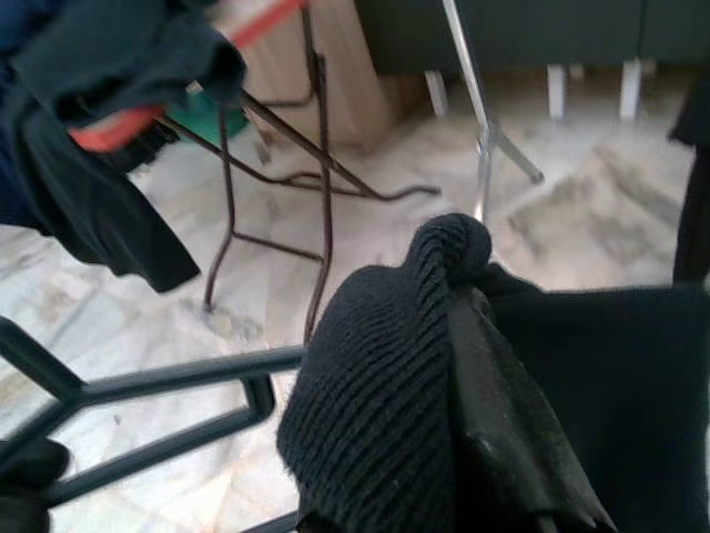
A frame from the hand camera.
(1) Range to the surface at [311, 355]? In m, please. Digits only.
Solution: 0.065
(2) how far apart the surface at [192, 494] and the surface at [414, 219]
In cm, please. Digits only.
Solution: 84.2
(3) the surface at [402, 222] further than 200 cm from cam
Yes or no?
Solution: No.
